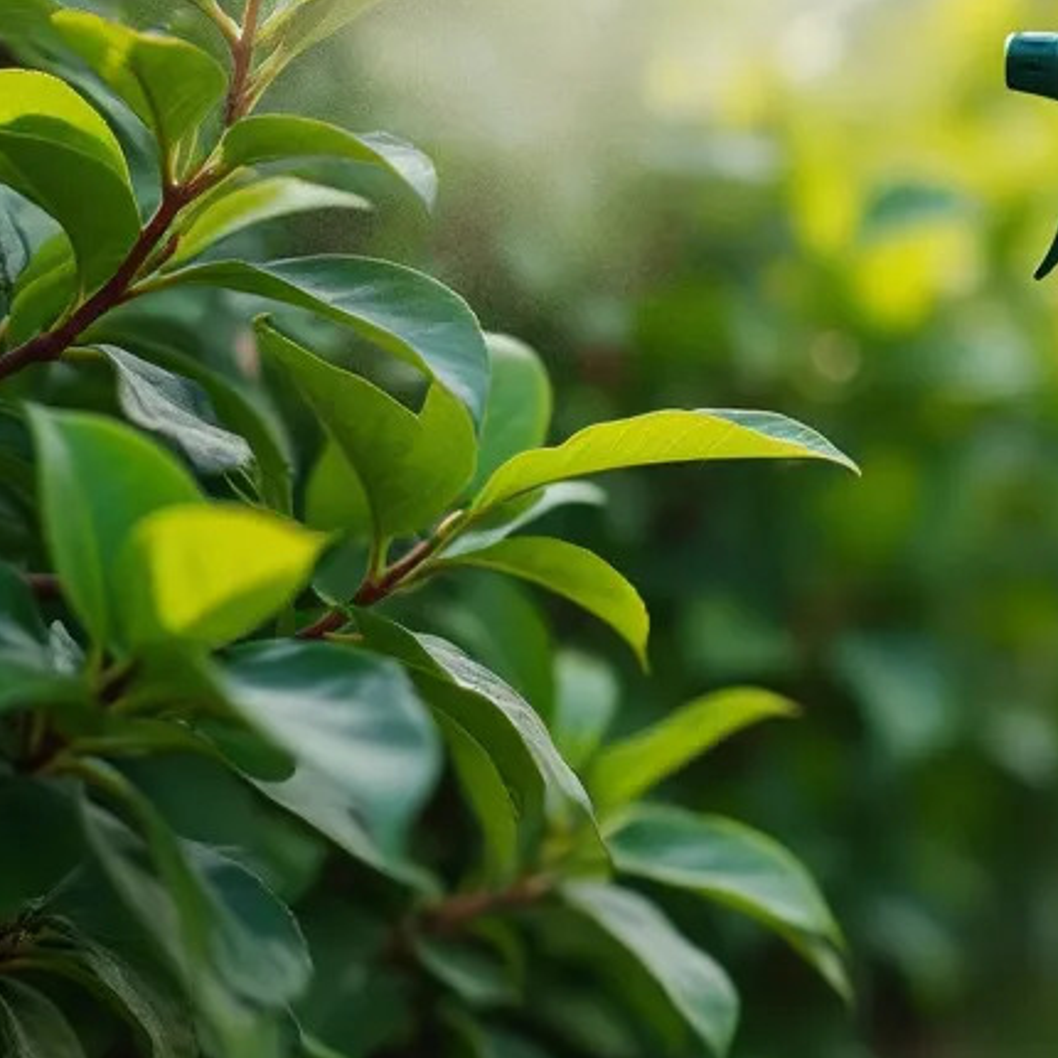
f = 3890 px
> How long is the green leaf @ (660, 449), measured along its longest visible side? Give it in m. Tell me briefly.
It's 0.080 m long.
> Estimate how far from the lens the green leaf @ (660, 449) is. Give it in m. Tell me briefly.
Depth: 0.918 m.
